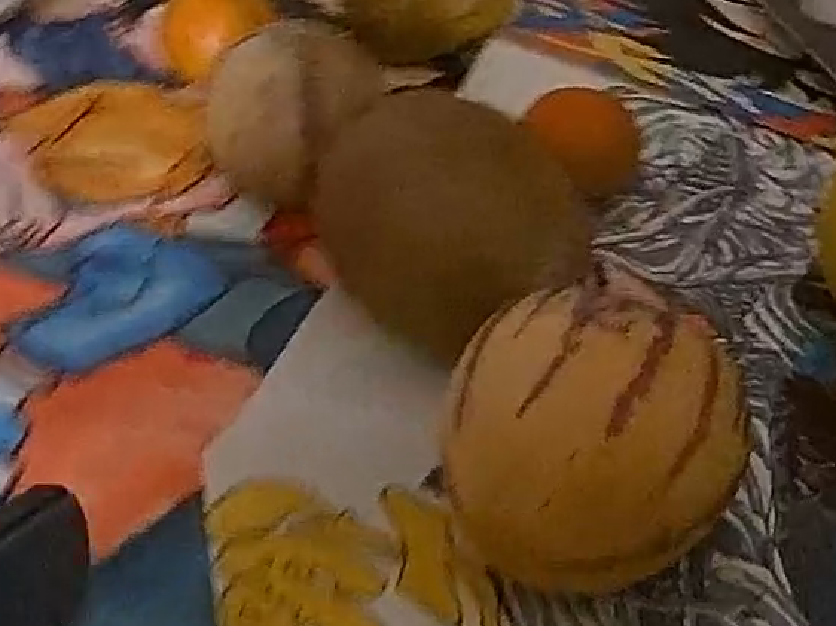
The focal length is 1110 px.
Tell me the width of the striped fruit at (591,442) in the real world. Give it in cm. Tell me briefly.

For the striped fruit at (591,442), the width is 5.2 cm.

At what distance from the camera does the striped fruit at (591,442) appear? Give it in cm. Tell me briefly.

In this image, the depth of the striped fruit at (591,442) is roughly 16.4 cm.

